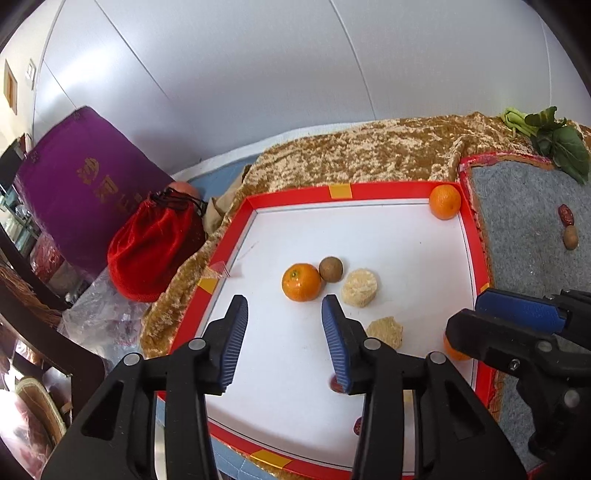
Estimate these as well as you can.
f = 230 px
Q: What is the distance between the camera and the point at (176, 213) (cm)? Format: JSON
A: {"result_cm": 28.4}
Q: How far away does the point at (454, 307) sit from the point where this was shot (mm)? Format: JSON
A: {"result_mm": 139}
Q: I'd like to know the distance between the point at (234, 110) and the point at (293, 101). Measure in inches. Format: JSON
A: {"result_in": 4.9}
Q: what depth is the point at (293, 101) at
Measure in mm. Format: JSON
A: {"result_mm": 352}
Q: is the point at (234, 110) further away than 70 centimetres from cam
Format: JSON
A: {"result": false}
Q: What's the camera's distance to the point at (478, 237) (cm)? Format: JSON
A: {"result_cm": 13.7}
